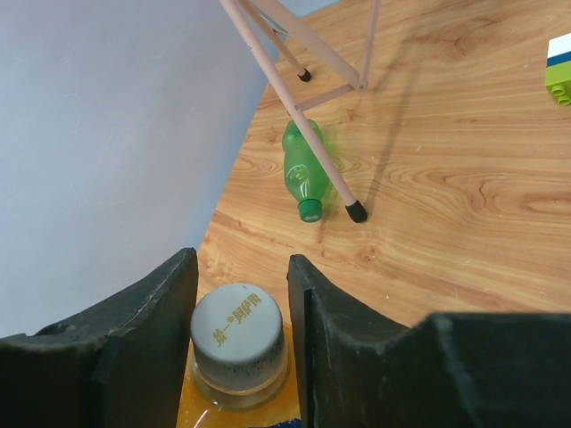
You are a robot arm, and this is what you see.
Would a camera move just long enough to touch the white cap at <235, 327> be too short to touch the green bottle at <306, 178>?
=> yes
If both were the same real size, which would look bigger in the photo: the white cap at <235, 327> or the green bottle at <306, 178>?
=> the white cap
